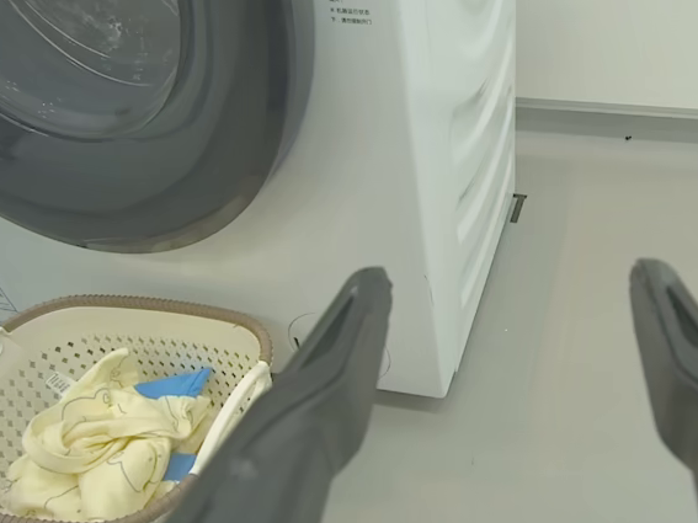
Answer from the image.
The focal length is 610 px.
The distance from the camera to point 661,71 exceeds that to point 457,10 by 16.9 inches.
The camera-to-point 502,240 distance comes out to 34.5 inches.
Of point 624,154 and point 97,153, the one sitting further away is point 624,154.
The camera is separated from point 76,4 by 21.9 inches.
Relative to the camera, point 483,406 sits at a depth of 26.2 inches.
